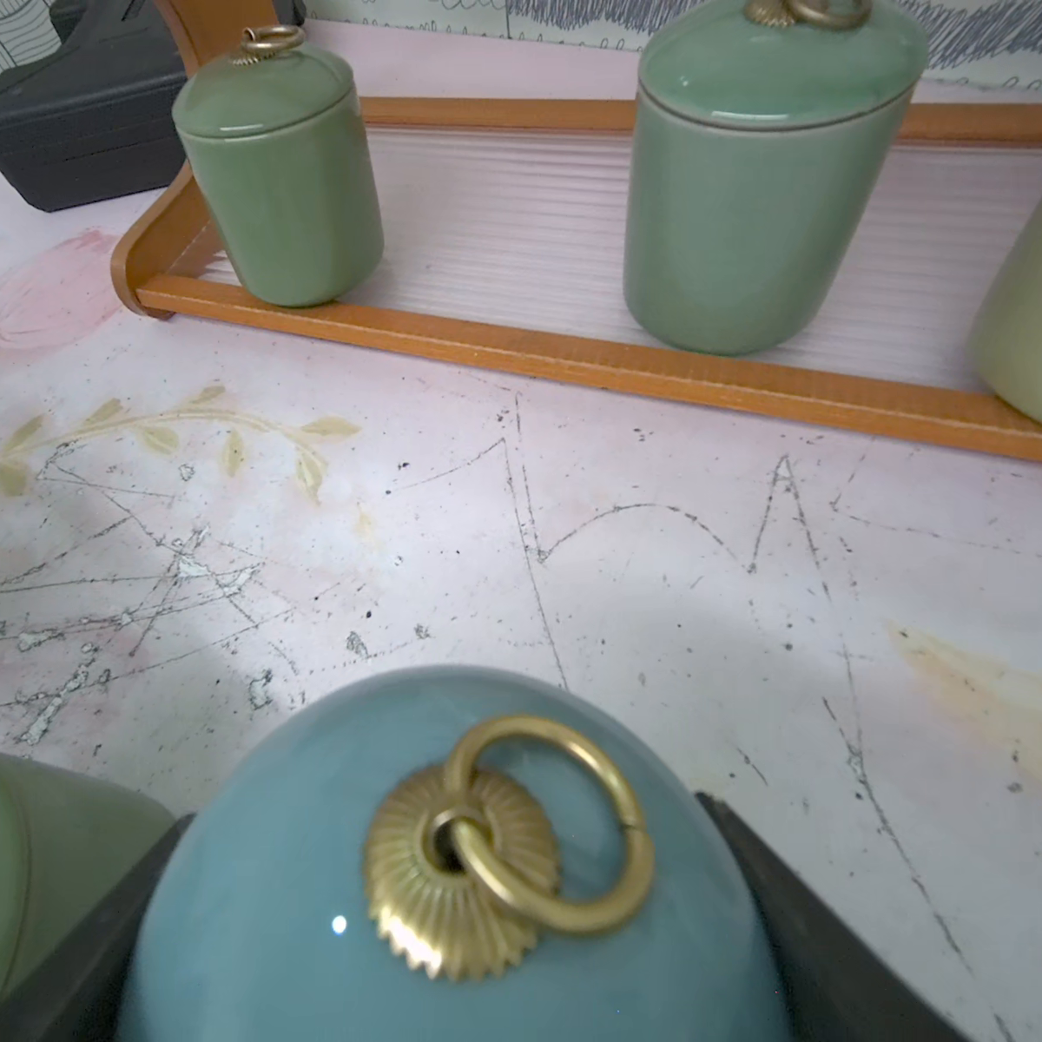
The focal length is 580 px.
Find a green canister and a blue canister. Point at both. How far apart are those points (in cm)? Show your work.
Green canister: pixel (775, 84), depth ~ 16.2 cm
Blue canister: pixel (451, 866), depth ~ 6.2 cm
Gap across the image ~ 17.1 cm
Depth gap = 16.2 - 6.2 = 10.0 cm
Straight-line distance = sqrt(gap across the image**2 + depth gap**2) = sqrt(17.1**2 + 10.0**2) = 19.8 cm
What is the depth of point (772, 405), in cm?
21.0
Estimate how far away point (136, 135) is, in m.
0.378
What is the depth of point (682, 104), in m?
0.173
